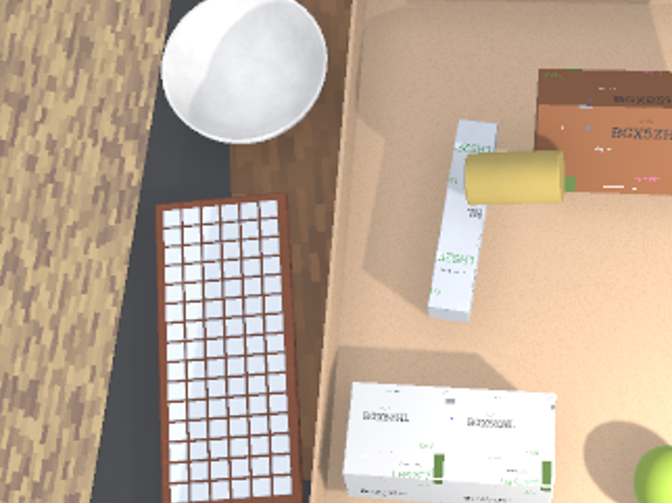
sensor-to-bowl @ (245,65) distance: 4 ft.
farther from lens, the point at (188,385) or the point at (103,364): The point at (103,364).
point-to-point distance the point at (188,385)–the bowl @ (245,65): 1 ft.
sensor-to-point at (393,366) distance: 4 ft.
